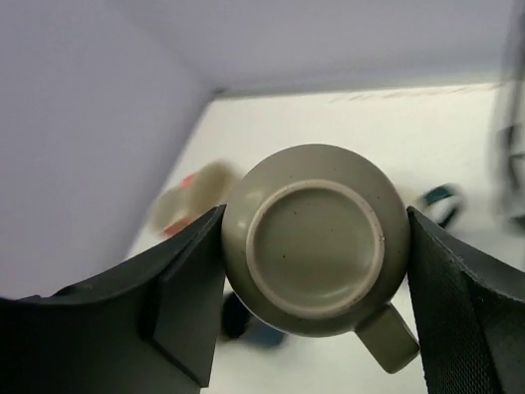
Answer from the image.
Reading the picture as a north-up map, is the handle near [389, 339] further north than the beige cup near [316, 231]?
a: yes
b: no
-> b
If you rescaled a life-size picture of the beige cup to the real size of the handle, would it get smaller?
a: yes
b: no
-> a
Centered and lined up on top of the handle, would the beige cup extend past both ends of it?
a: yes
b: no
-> a
